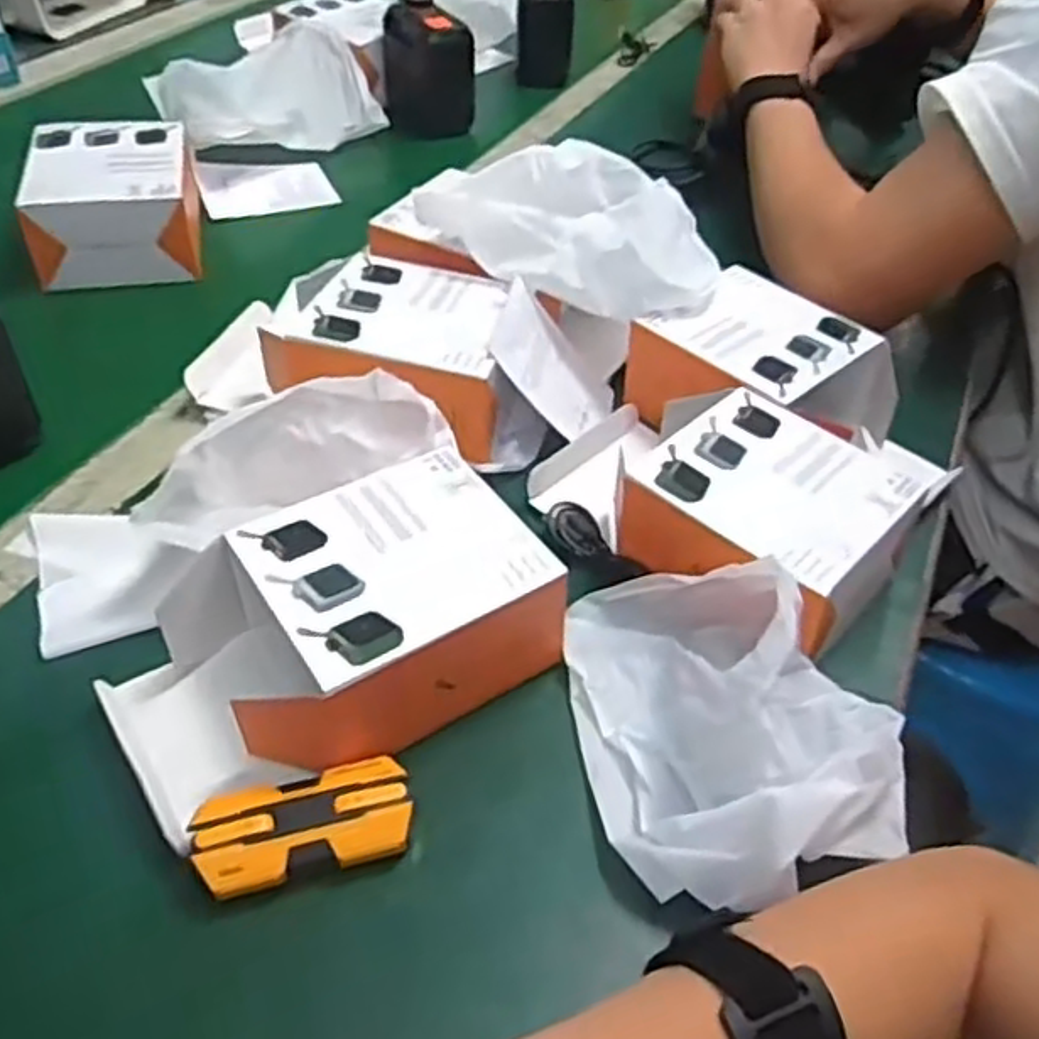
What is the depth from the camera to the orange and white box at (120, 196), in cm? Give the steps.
Opposite edges: (14, 205), (201, 205)
True size parallel to the image plane: about 12.7 cm
Size in pixels = 201 - 14 = 187 px
Focal length: about 970 px
Distance from the camera = focal length * true size / size in pixels = 970 * 12.7 / 187 = 65.9 cm
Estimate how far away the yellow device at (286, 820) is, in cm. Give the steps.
Opposite edges: (188, 856), (413, 801)
True size parallel to the image plane: about 8.7 cm
Size in pixels = sqrt((413 - 188)^2 + (856 - 801)^2) = 232 px
Distance from the camera = focal length * true size / size in pixels = 970 * 8.7 / 232 = 36.4 cm
